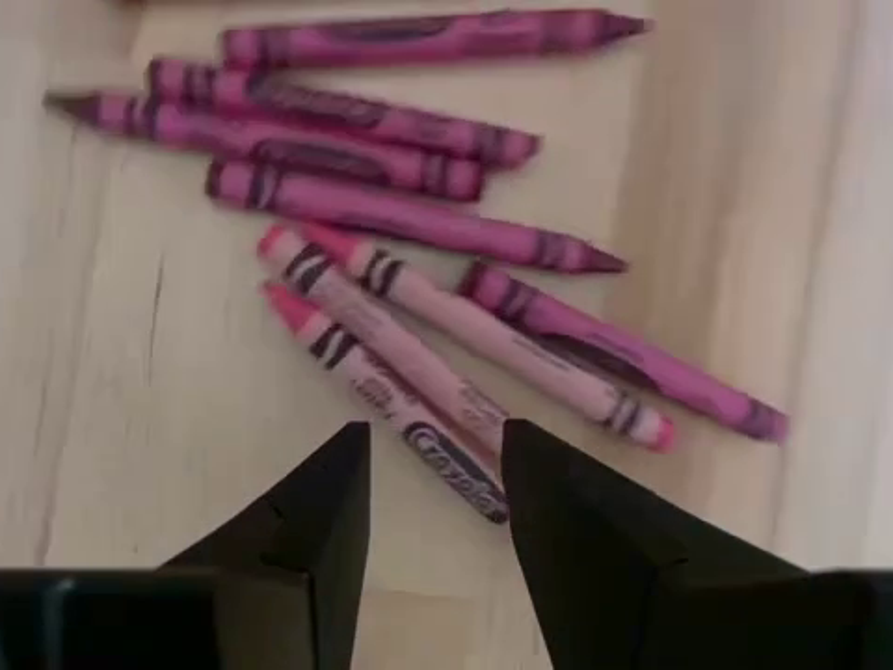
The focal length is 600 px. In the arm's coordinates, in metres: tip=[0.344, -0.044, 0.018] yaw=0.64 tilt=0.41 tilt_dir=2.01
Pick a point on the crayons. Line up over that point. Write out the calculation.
Crayons: at (428, 296)
Where the gripper would land: (428, 428)
Error right in the picture ≈ -0.001 m
Error up in the picture ≈ 0.028 m
Picture right, in the arm's axes = (cos(yaw), sin(yaw)) = (cos(0.64), sin(0.64)) = (0.802, 0.597)
Picture up, in the arm's axes = (-sin(yaw), cos(yaw)) = (-0.597, 0.802)
Move = error right · picture right + error up · picture up = -0.001 · (0.802, 0.597) + 0.028 · (-0.597, 0.802) = (-0.018, 0.022) m
New position = tip + move = (0.344, -0.044) + (-0.018, 0.022) = (0.326, -0.022) m
Length of the move = √((-0.018)² + 0.022²) = 0.028 m
Lined up before moving (within 0.02 m)? 0.028 ≥ 0.02, so no
